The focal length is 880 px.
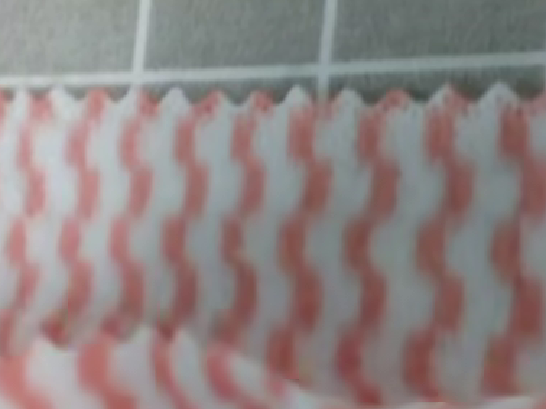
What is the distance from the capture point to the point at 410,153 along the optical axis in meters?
0.175

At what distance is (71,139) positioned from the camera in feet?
0.698

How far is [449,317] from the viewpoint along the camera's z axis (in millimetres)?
165

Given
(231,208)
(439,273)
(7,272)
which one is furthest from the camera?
(7,272)

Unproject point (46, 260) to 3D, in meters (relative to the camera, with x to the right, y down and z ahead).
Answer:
(-0.053, 0.013, 0.210)

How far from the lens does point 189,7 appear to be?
20.7 centimetres

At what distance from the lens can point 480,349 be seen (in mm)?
161

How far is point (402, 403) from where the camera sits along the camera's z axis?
16.6 cm

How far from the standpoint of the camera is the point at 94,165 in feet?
0.685

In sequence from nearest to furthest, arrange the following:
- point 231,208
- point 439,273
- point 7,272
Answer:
point 439,273
point 231,208
point 7,272

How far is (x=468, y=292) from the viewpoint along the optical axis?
0.165 meters

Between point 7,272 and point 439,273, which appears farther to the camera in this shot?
point 7,272

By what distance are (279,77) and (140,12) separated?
4.1cm

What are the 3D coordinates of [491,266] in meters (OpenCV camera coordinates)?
(0.041, 0.012, 0.164)

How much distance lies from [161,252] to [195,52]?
46 millimetres

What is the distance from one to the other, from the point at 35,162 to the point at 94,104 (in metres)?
0.021

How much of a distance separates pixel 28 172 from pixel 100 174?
0.021 m

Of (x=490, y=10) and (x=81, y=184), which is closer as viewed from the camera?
(x=490, y=10)

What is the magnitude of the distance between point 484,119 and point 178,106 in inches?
2.74

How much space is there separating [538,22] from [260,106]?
0.196 ft

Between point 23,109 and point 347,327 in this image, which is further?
point 23,109

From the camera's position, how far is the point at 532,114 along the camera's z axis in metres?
0.166

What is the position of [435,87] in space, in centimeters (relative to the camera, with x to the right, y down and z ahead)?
(3.3, -2.3, 17.6)
